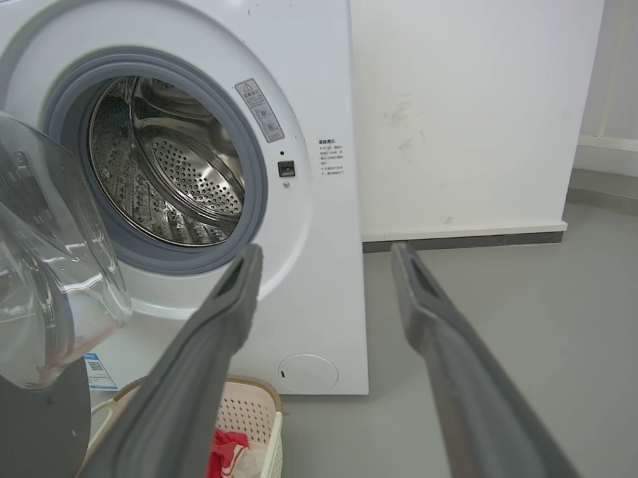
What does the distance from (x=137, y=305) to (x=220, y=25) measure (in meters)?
0.474

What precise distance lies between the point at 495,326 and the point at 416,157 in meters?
0.531

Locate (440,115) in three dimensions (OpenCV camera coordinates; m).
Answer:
(0.353, -0.361, 0.946)

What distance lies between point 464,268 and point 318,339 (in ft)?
2.124

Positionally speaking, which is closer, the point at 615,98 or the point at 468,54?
the point at 468,54

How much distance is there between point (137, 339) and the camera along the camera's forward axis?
2.037 feet

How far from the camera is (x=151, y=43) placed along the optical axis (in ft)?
1.295

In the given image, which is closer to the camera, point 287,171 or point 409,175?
point 287,171

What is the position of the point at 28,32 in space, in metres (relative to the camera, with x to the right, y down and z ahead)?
(-0.372, -0.264, 0.396)

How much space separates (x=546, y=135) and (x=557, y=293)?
0.463m

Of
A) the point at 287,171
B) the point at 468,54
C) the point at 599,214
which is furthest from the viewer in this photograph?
the point at 599,214

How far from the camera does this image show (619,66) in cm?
118.8

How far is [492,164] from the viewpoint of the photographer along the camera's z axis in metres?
0.996

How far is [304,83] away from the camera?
0.387 m

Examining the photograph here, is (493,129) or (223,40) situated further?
(493,129)

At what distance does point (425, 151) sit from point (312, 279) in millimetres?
672

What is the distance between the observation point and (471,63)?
878 millimetres

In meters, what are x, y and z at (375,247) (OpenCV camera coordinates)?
(0.200, 0.028, 1.165)

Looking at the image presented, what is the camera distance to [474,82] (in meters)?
0.898

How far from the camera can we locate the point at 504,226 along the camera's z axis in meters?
1.084

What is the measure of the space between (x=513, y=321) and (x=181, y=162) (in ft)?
3.062

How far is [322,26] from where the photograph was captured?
358 mm

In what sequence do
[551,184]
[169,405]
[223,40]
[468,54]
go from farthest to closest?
[551,184] → [468,54] → [223,40] → [169,405]
